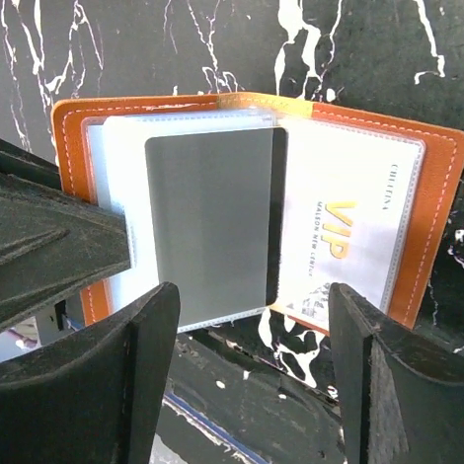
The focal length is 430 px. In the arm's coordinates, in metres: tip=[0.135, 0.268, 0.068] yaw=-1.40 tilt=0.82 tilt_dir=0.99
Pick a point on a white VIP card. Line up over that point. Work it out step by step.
White VIP card: pixel (351, 165)
Spot straight below the gripper: (317, 255)
Gap right in the picture ≈ 0.013 m
Gap up in the picture ≈ 0.038 m
Picture right, in the arm's axes = (cos(yaw), sin(yaw)) = (cos(-1.40), sin(-1.40)) = (0.170, -0.985)
Picture up, in the arm's axes = (-sin(yaw), cos(yaw)) = (0.985, 0.170)
Move = gap right × picture right + gap up × picture up = 0.013 × (0.170, -0.985) + 0.038 × (0.985, 0.170) = (0.040, -0.006) m
Target = tip + move = (0.135, 0.268) + (0.040, -0.006) = (0.175, 0.262) m
Length of the move = √(0.040² + (-0.006)²) = 0.040 m
Lined up to begin with (within 0.02 m)? 0.040 ≥ 0.02, so no
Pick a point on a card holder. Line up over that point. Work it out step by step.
Card holder: pixel (436, 145)
Spot straight below the gripper: (317, 255)
Gap right in the picture ≈ 0.041 m
Gap up in the picture ≈ 0.048 m
Picture right, in the arm's axes = (cos(yaw), sin(yaw)) = (cos(-1.40), sin(-1.40)) = (0.170, -0.985)
Picture up, in the arm's axes = (-sin(yaw), cos(yaw)) = (0.985, 0.170)
Move = gap right × picture right + gap up × picture up = 0.041 × (0.170, -0.985) + 0.048 × (0.985, 0.170) = (0.054, -0.032) m
Target = tip + move = (0.135, 0.268) + (0.054, -0.032) = (0.189, 0.236) m
Length of the move = √(0.054² + (-0.032)²) = 0.063 m
Lined up to begin with (within 0.02 m)? 0.063 ≥ 0.02, so no
